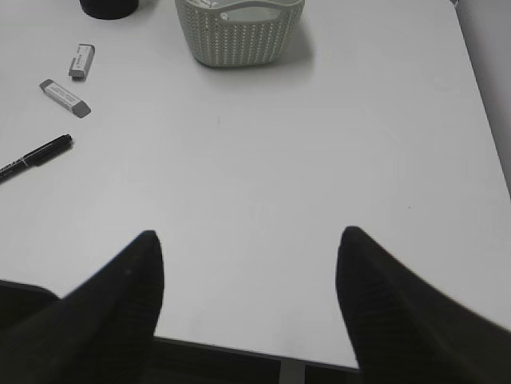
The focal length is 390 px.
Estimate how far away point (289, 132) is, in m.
0.44
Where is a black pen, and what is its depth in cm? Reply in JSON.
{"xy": [61, 144], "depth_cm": 39.6}
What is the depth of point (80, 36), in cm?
50.2
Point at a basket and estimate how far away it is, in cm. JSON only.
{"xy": [245, 32], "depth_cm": 44.2}
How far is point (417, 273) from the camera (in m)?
0.36
